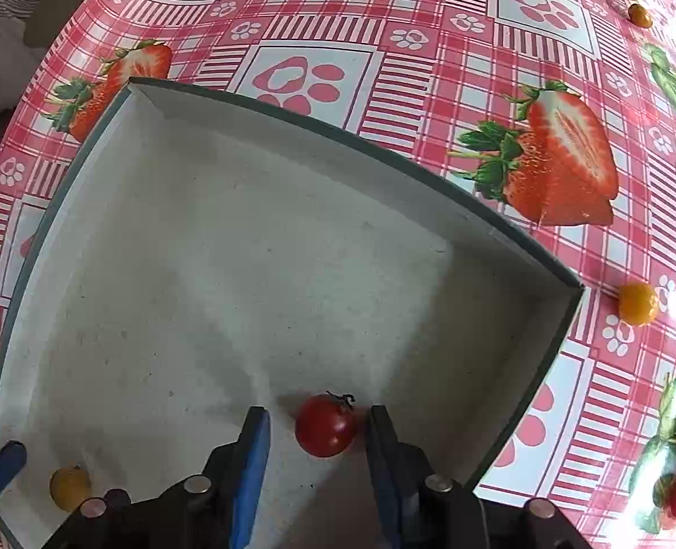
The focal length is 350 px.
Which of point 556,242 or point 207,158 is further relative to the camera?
point 207,158

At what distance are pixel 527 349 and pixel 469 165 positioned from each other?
81 mm

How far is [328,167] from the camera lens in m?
0.14

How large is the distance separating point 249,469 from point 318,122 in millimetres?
110

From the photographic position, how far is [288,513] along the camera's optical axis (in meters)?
0.12

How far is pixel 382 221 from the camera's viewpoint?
13.9 centimetres

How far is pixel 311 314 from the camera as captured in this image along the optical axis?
13.5cm

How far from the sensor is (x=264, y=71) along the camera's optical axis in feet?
0.56

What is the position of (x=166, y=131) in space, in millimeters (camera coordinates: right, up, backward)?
(-90, 81, -165)

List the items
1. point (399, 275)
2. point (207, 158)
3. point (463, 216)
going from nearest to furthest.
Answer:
point (463, 216) → point (399, 275) → point (207, 158)

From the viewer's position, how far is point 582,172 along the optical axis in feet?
0.44

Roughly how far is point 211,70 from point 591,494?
29.7cm

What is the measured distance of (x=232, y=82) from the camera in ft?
0.56

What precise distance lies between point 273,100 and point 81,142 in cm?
13.1

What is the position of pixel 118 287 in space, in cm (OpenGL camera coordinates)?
(-10.8, -0.3, -15.2)

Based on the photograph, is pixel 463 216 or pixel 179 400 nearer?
pixel 463 216

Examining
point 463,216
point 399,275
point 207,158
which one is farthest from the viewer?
point 207,158

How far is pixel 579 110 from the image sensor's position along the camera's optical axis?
0.14 meters

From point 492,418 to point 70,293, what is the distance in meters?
0.21

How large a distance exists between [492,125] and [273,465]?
178 mm

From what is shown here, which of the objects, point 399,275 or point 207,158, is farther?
point 207,158

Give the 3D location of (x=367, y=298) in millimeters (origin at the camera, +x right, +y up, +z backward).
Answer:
(11, -9, -134)

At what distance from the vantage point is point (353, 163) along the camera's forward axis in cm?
12.3
